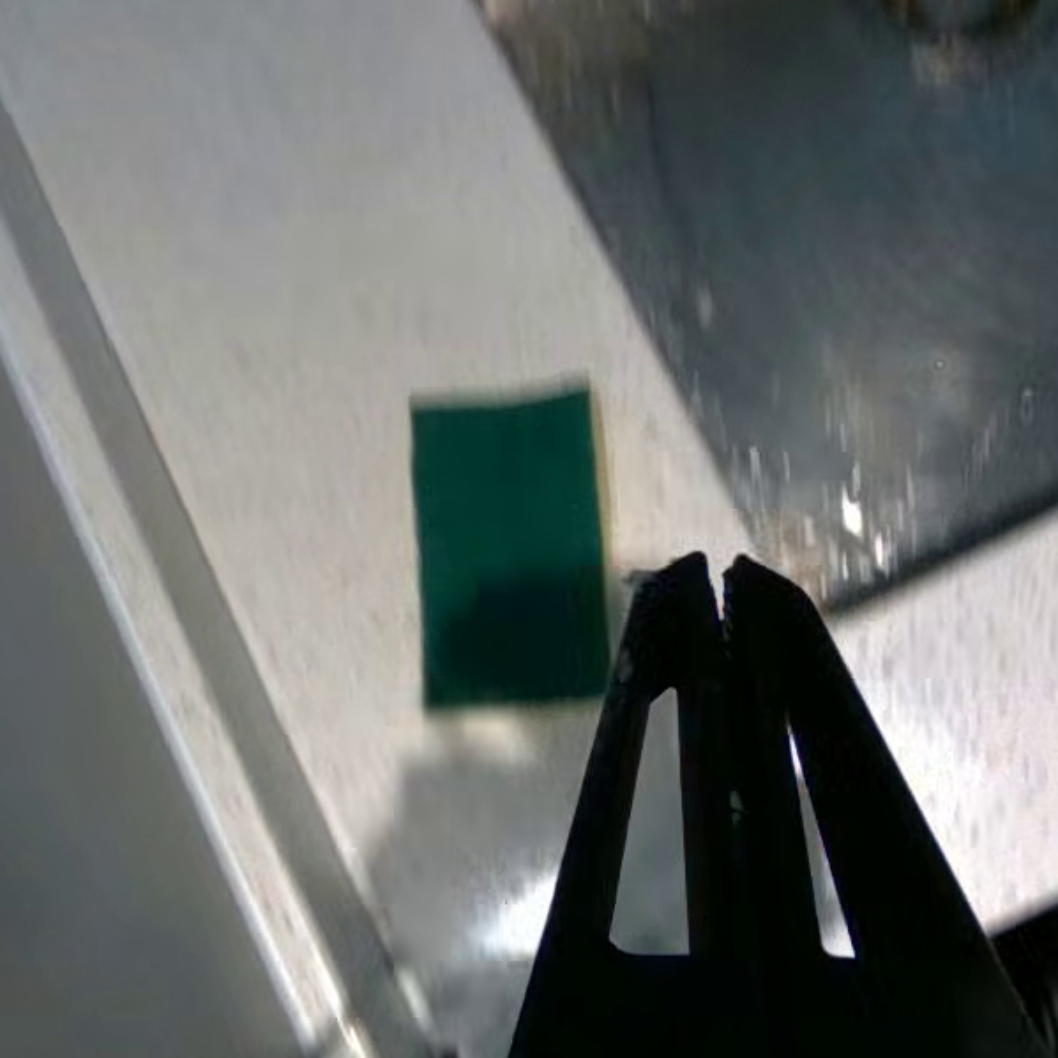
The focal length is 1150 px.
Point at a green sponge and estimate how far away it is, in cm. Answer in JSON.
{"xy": [509, 537], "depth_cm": 32.8}
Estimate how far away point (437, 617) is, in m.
0.33
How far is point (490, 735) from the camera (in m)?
0.34
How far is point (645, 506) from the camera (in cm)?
34.8
